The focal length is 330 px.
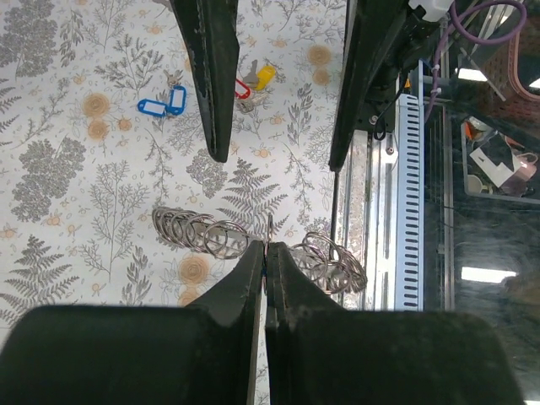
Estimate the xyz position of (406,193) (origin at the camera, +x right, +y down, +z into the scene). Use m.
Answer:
(0.198, -0.019, 0.482)

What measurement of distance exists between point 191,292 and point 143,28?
1.388 ft

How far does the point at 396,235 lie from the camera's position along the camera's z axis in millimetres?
466

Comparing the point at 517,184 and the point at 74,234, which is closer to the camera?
the point at 74,234

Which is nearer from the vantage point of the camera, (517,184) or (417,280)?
(417,280)

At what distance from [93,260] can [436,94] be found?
571mm

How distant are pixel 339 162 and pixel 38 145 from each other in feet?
1.65

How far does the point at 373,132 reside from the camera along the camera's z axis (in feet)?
1.64

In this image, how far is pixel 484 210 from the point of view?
0.52 meters

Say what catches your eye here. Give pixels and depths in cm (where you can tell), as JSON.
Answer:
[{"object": "keys", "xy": [178, 99], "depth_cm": 49.2}, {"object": "keyring", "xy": [211, 236]}]

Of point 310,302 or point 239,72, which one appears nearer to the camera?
point 310,302

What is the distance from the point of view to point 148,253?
439 mm

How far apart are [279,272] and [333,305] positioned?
2.7 centimetres

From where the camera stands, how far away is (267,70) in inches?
20.31

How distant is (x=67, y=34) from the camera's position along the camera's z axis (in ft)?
1.68

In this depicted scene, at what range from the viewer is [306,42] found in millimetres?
536

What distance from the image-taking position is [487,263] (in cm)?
49.5

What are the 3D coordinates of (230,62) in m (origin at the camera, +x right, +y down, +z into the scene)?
(-0.016, -0.058, 0.130)
